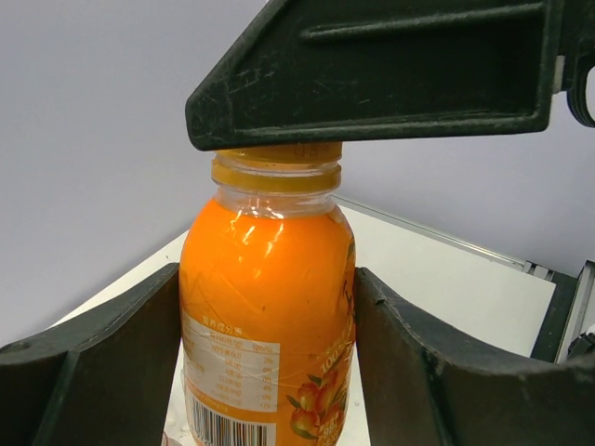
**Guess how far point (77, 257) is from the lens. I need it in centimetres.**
72.2

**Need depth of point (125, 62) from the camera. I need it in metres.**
0.668

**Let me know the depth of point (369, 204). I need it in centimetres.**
101.1

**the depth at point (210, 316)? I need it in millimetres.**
114

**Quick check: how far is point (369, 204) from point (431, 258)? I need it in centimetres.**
24.9

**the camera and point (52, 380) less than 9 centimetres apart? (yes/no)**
Yes.

